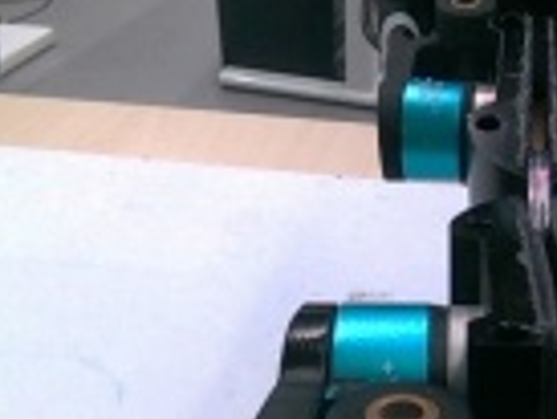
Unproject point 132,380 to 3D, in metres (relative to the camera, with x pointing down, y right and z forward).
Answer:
(0.078, -0.064, 0.418)

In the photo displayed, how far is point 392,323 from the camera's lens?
85 millimetres

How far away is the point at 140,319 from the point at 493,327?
38.9 centimetres

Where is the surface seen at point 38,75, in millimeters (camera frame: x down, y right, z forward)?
(-338, -587, 2393)

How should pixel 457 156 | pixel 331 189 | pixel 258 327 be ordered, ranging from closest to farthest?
pixel 457 156 → pixel 258 327 → pixel 331 189

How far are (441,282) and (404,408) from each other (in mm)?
404

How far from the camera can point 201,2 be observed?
9.382ft

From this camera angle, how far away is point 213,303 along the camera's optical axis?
0.464 metres

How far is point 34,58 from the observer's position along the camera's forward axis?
2.500 metres

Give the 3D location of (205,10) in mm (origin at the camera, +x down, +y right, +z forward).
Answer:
(-604, -206, 2786)

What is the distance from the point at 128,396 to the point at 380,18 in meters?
0.280

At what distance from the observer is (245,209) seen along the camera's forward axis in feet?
1.783

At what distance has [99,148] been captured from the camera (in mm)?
662

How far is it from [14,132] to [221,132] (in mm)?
148

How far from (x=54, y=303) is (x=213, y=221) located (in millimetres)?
104

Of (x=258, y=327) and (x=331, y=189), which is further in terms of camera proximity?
(x=331, y=189)

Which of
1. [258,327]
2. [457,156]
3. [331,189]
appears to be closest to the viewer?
[457,156]

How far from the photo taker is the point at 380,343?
0.275 feet

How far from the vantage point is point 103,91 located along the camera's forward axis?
2299mm

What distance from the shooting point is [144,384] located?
0.416m

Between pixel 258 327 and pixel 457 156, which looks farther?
pixel 258 327
